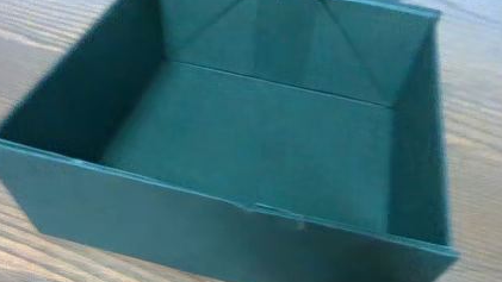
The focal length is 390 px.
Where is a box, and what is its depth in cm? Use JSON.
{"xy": [217, 148], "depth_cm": 27.1}
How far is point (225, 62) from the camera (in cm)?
31.1
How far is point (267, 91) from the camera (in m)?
0.310
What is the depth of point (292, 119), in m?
0.293
